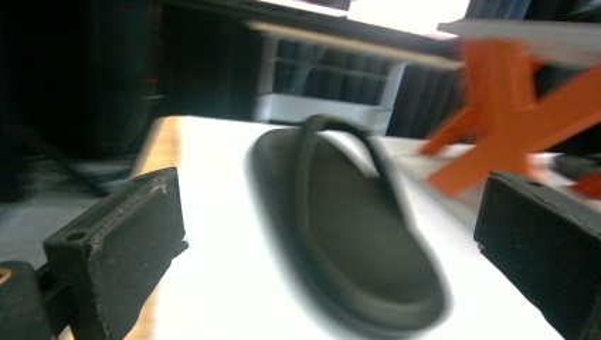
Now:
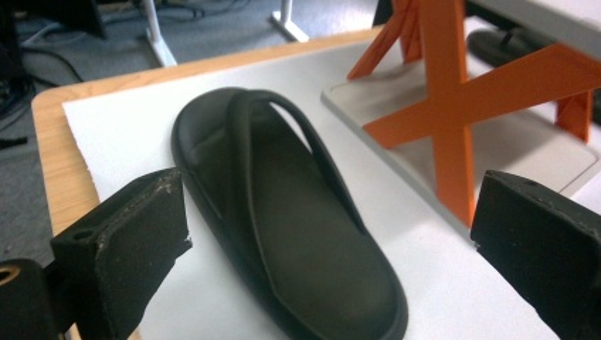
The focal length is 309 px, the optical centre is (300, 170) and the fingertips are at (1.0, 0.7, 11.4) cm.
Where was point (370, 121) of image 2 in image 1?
[435, 170]
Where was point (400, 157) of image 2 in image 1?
[461, 204]
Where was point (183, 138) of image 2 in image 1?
[262, 146]
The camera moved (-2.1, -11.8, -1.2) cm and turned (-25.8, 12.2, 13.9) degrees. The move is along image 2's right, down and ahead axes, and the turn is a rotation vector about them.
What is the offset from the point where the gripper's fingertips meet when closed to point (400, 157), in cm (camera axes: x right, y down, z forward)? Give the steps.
Match in image 1: (461, 204)
Lens distortion: small
Without the rotation = (461, 204) rotated by (25.8, -12.2, -13.9) degrees = (380, 32)
Parallax in y = 32 − 157 = -125 px
Pixels from centre = 32 − 170 = -138 px
Depth = (focal length × move down − pixels from centre × move ahead) / parallax = (309 × (-11.8) − (-138) × (-1.2)) / (-125) = (-3646.2 − 165.6) / (-125) = -3811.8 / (-125) = 30.5 cm
Right of the camera = (x − centre x) × depth / focal length = (400 − 300) × 30.5 / 309 = 9.9 cm
Down from the camera = (y − centre y) × depth / focal length = (157 − 170) × 30.5 / 309 = -1.3 cm
Offset = (right, down, depth) − fingertips = (9.9, -1.3, 30.5) − (1.0, 0.7, 11.4) = (8.9, -2.0, 19.1) cm
If I closed now, would that point be between the fingertips? no
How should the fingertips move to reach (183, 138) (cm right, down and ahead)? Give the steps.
Match in image 1: (262, 146)
Lens distortion: small
Without the rotation = (262, 146) rotated by (25.8, -12.2, -13.9) degrees = (155, 7)
Parallax in y = 7 − 138 = -131 px
Pixels from centre = 7 − 170 = -163 px
Depth = (focal length × move down − pixels from centre × move ahead) / parallax = (309 × (-11.8) − (-163) × (-1.2)) / (-131) = (-3646.2 − 195.6) / (-131) = -3841.8 / (-131) = 29.3 cm
Right of the camera = (x − centre x) × depth / focal length = (183 − 300) × 29.3 / 309 = -11.1 cm
Down from the camera = (y − centre y) × depth / focal length = (138 − 170) × 29.3 / 309 = -3.0 cm
Offset = (right, down, depth) − fingertips = (-11.1, -3.0, 29.3) − (1.0, 0.7, 11.4) = (-12.1, -3.7, 17.9) cm
If I closed now, would that point be between the fingertips? no
